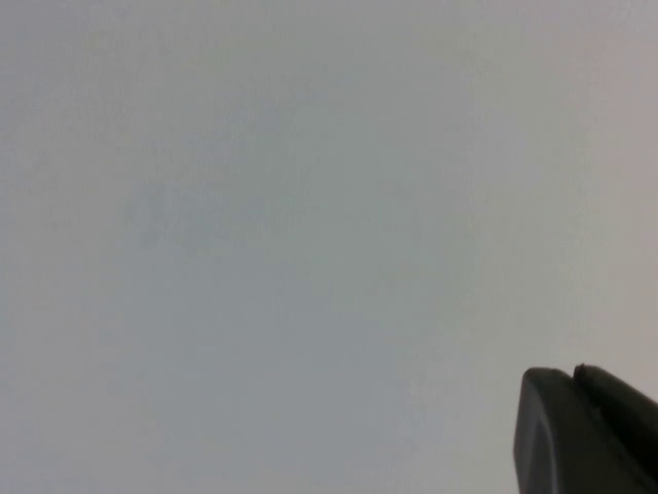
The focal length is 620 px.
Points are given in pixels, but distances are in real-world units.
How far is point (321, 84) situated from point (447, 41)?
0.298ft

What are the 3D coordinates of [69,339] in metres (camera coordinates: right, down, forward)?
(-0.191, 0.063, 0.459)

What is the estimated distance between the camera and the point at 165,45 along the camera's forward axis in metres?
0.425

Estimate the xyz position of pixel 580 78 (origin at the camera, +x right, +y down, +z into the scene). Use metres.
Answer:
(0.172, -0.121, 0.436)

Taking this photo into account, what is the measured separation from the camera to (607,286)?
46.0 cm

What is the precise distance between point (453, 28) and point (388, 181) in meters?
0.112

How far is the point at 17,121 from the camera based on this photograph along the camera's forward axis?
43.2 cm

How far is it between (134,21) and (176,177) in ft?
0.348

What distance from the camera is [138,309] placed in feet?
1.497

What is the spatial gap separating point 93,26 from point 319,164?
0.176 metres

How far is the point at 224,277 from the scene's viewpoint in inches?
17.87

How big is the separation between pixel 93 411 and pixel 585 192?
1.288 feet

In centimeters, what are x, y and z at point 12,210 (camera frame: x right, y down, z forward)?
(-22.4, -3.0, 44.3)

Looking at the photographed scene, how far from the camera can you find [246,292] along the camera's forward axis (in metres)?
0.456

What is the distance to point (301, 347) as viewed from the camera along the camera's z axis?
0.464 meters

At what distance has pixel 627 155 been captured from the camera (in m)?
0.445

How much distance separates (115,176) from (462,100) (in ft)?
0.811

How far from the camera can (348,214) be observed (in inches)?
17.60
